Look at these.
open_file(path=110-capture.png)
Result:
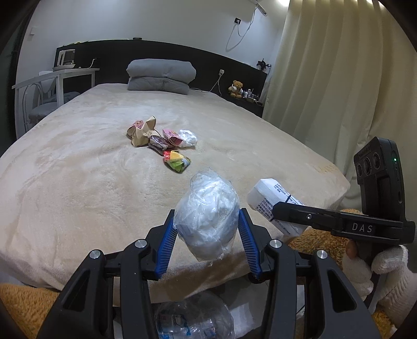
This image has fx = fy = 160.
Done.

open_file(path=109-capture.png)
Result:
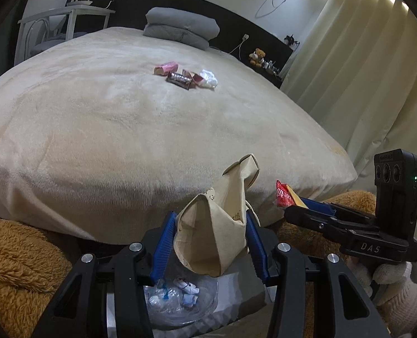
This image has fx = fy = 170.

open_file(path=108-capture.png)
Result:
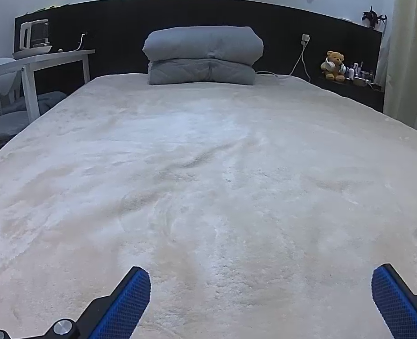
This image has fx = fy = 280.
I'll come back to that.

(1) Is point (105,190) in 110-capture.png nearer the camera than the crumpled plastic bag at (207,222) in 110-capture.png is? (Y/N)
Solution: N
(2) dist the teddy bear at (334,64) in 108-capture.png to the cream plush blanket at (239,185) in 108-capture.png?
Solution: 1.980 m
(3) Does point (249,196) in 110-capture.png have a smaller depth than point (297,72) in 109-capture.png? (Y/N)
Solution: Y
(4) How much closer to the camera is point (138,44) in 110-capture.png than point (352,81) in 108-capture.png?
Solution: 0.654 m
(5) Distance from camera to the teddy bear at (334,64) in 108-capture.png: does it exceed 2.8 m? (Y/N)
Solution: N
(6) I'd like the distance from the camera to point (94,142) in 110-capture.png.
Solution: 0.326 m
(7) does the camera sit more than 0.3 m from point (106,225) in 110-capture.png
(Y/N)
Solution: N
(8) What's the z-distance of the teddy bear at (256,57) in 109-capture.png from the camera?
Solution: 1.803 m
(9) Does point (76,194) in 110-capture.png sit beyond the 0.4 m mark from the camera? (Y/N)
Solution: N
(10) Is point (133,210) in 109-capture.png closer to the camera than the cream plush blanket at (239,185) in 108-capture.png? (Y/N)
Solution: Y
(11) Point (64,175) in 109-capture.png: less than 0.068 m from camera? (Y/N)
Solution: N
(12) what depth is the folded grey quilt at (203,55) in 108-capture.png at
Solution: 1.472 m
